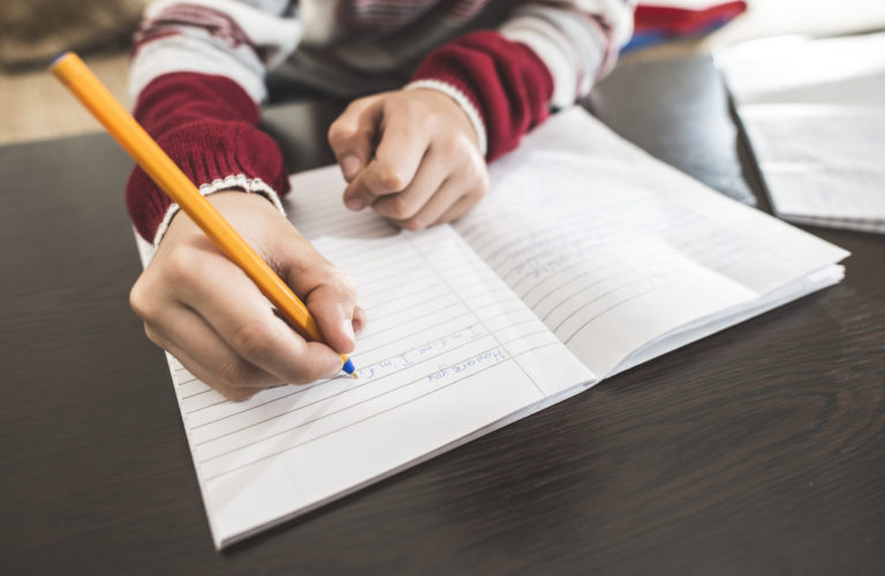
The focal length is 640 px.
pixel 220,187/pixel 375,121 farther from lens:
Pixel 375,121.
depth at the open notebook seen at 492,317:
11.7 in.
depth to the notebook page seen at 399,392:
10.4 in.
